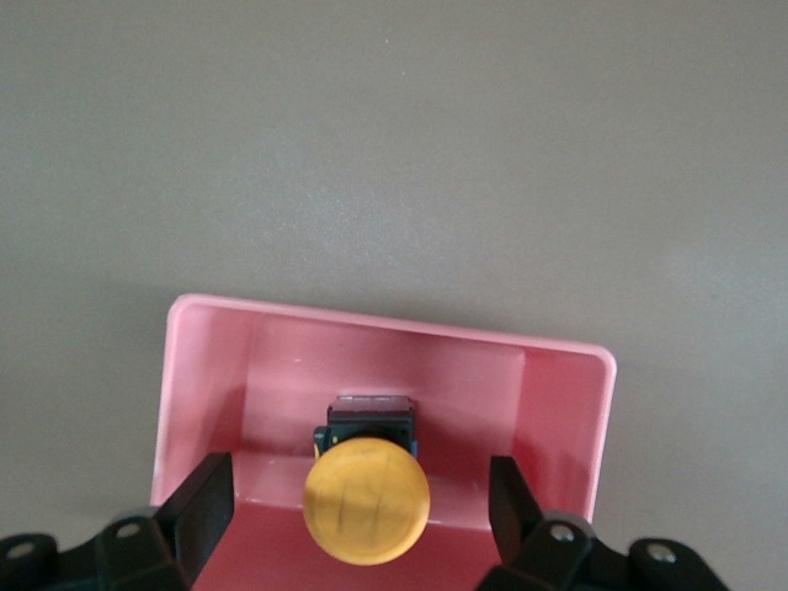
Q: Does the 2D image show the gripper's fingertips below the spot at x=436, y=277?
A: Yes.
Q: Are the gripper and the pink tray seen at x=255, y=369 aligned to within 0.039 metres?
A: no
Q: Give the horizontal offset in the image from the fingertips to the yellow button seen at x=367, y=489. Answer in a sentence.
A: The lateral shift required before the jaws line up with the yellow button seen at x=367, y=489 is 0.002 metres right.
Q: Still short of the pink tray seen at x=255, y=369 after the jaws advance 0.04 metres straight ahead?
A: yes
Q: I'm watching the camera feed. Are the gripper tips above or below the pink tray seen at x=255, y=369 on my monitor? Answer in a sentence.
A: The gripper tips appear below the pink tray seen at x=255, y=369 in the 2D image.
